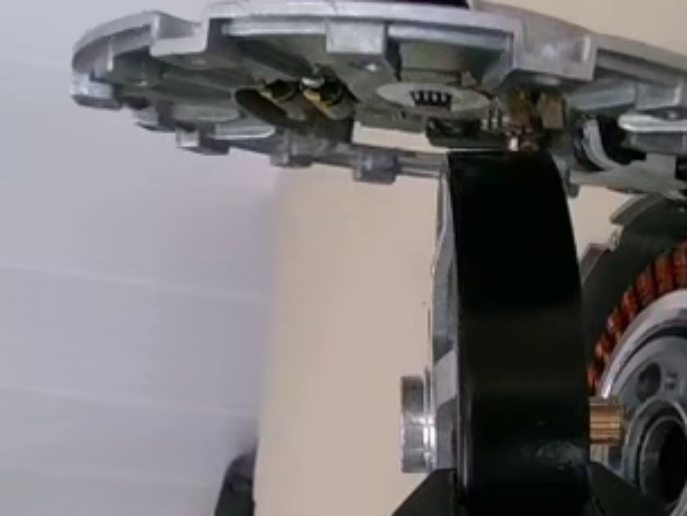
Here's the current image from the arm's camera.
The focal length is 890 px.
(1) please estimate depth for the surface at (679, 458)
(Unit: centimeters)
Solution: 13.4 cm
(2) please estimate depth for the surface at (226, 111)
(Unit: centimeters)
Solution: 11.8 cm
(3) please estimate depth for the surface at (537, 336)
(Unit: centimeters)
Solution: 9.2 cm
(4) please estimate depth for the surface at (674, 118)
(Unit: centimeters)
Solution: 9.8 cm
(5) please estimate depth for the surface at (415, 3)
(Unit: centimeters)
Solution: 8.6 cm
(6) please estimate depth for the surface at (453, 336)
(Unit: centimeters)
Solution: 10.1 cm
